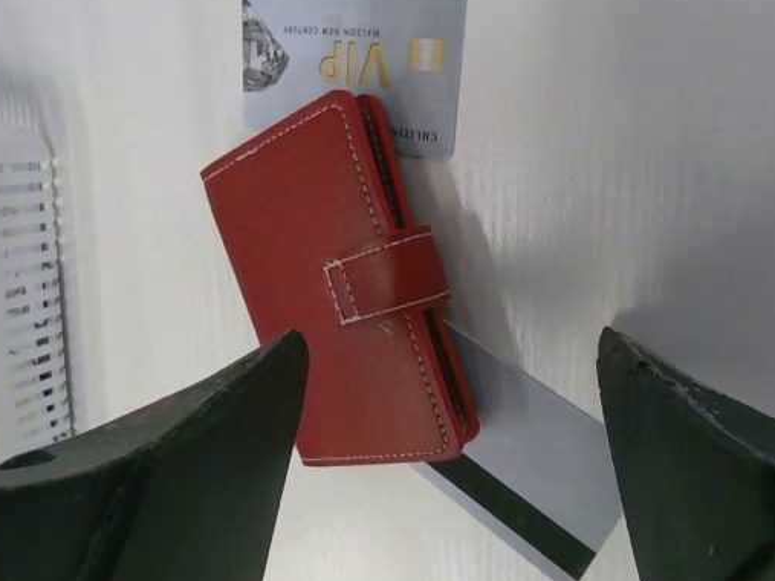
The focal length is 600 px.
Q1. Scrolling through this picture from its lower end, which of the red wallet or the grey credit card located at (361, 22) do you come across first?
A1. the red wallet

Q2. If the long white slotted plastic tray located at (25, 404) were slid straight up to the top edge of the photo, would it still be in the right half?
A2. no

